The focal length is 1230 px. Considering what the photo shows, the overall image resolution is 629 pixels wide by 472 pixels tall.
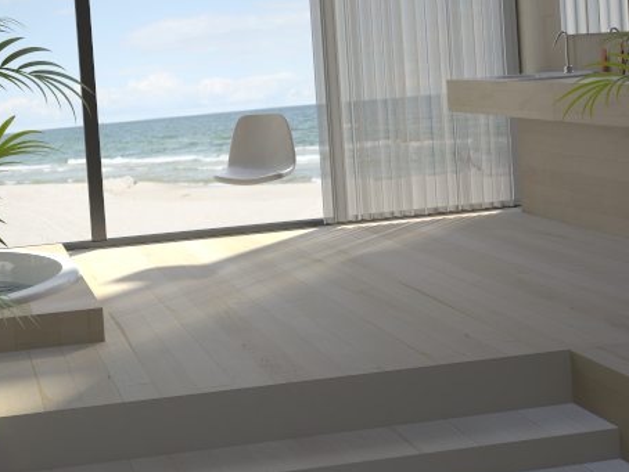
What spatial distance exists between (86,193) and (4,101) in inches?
66.6

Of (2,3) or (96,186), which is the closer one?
(96,186)

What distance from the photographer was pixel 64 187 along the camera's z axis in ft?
54.6

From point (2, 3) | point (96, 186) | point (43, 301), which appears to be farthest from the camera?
point (2, 3)

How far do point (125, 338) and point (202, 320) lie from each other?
1.18 ft

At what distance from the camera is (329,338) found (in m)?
4.37

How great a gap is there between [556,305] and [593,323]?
12.2 inches

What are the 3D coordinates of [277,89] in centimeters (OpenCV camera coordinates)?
(-50, -203, 1695)

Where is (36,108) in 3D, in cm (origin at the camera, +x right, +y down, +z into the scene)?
(-378, -172, 1640)

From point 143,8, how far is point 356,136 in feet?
33.9

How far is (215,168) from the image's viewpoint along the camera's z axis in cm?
1703

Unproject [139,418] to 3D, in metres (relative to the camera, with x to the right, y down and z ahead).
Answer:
(-0.52, 0.54, 3.70)

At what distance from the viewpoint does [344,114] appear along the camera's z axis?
22.4ft

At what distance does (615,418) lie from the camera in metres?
3.86

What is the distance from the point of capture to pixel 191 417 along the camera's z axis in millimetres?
3750

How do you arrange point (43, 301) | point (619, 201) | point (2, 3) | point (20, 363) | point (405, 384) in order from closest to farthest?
point (405, 384), point (20, 363), point (43, 301), point (619, 201), point (2, 3)

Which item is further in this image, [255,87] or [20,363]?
[255,87]

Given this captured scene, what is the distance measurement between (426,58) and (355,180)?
0.78 m

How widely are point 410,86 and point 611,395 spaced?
331 centimetres

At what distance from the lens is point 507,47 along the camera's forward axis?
704cm

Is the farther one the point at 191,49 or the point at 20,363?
the point at 191,49

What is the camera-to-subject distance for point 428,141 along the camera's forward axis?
6.95 meters

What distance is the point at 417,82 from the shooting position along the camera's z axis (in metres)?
6.86
